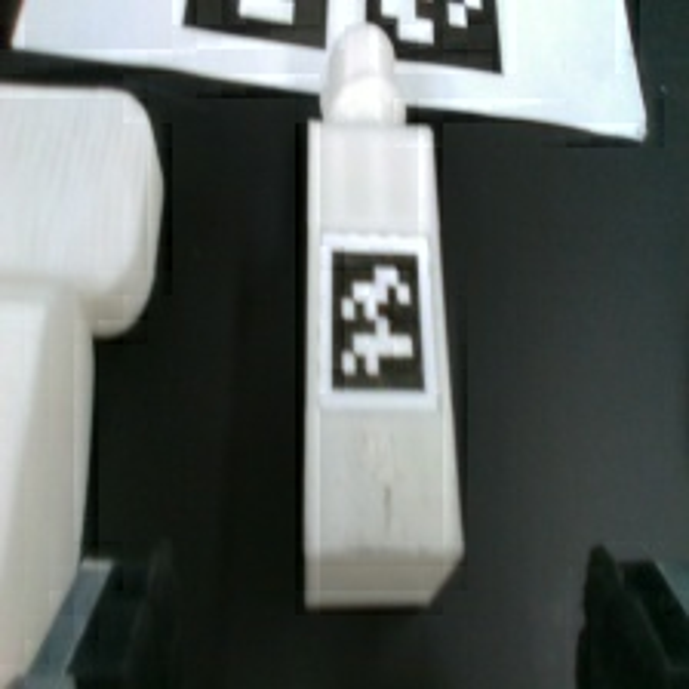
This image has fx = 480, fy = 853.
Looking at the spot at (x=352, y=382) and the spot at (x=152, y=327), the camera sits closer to the spot at (x=352, y=382).
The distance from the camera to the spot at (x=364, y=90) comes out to 12.8 centimetres.
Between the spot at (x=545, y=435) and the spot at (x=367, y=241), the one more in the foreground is the spot at (x=367, y=241).
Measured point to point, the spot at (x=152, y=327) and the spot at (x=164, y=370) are 0.9 centimetres apart.
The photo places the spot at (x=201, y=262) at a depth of 14.0 centimetres.
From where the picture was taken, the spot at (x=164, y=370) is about 13.0 centimetres away.
